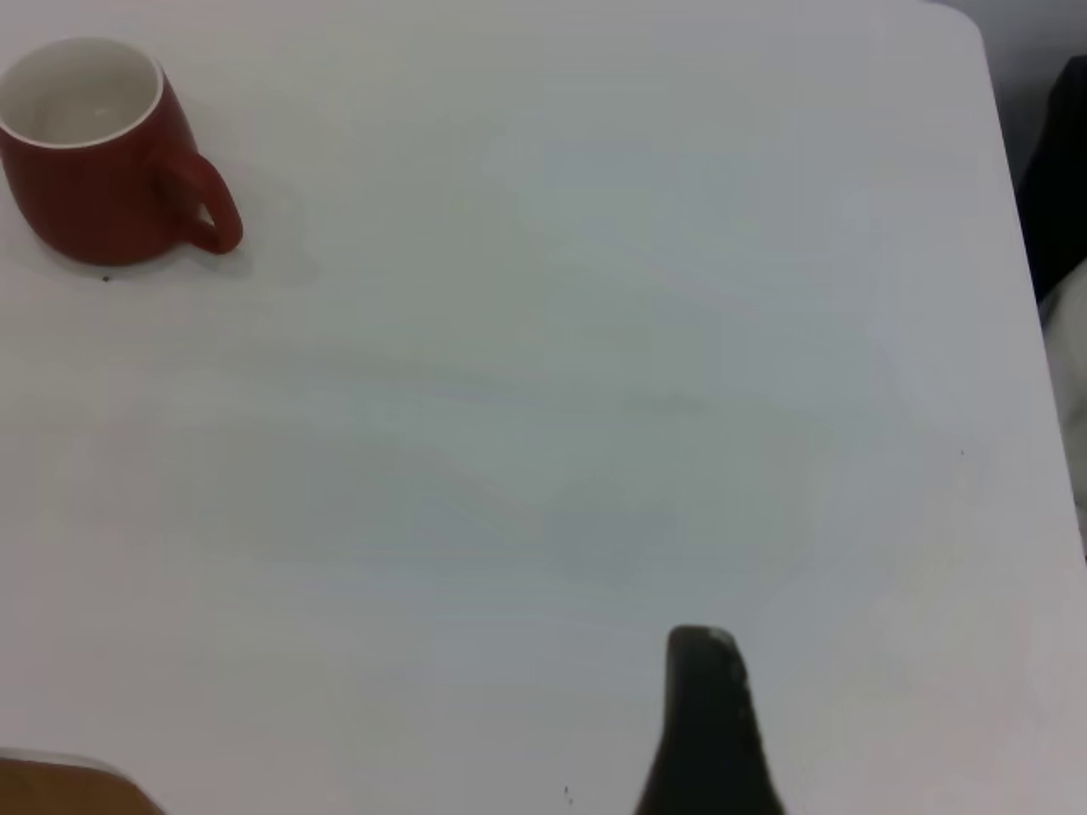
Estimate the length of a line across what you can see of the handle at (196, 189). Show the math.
True size ≈ 5.6 cm
Edge pixels: (178, 147), (224, 253)
Apparent size = √((224 - 178)² + (253 - 147)²) = 116 px
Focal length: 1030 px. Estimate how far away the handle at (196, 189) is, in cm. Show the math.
Distance from the camera = focal length × true size / apparent size = 1030 × 5.6 / 116 = 49.7 cm
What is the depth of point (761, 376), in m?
0.549
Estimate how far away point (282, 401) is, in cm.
52.3
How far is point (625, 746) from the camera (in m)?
0.450
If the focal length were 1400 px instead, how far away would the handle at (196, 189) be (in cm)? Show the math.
Distance from the camera = focal length × true size / apparent size = 1400 × 5.6 / 116 = 67.6 cm
